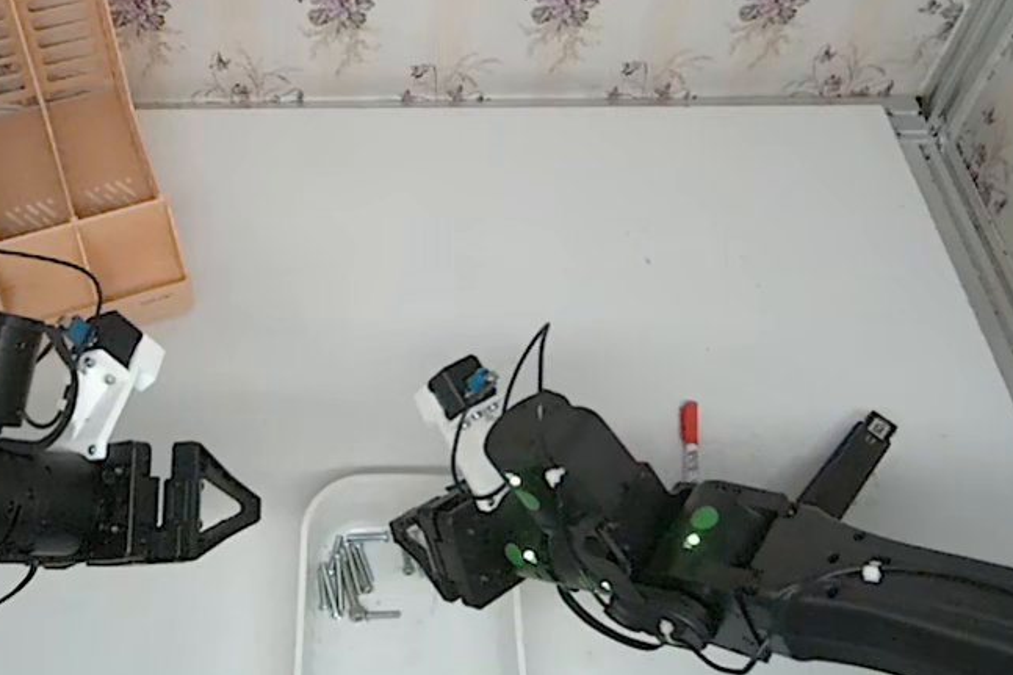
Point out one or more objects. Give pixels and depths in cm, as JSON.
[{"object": "black rectangular object", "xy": [850, 462], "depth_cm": 97.5}]
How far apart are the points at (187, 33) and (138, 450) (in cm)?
64.4
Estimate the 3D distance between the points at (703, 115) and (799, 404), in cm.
37.1
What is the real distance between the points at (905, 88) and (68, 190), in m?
0.92
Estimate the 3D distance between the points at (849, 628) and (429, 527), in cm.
26.6
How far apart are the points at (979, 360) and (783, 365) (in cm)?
18.7
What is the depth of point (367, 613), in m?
0.88
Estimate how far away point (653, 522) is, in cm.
63.7
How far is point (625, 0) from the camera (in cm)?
117.8
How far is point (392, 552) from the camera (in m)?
0.91
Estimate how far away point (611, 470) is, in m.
0.62
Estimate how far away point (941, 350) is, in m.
1.04
